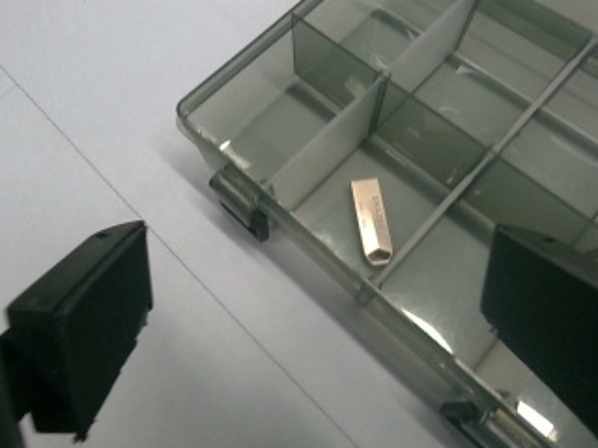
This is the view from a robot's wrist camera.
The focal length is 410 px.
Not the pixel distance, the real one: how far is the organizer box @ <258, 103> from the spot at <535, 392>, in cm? Approx. 16.5 centimeters
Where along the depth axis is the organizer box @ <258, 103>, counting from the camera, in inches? Approx. 7.6 inches
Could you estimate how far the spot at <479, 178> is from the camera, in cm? Approx. 15.6 centimeters
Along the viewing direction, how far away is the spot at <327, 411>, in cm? Approx. 15.4 centimeters
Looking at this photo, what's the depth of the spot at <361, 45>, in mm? Approx. 208 millimeters
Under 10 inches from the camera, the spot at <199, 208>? Yes
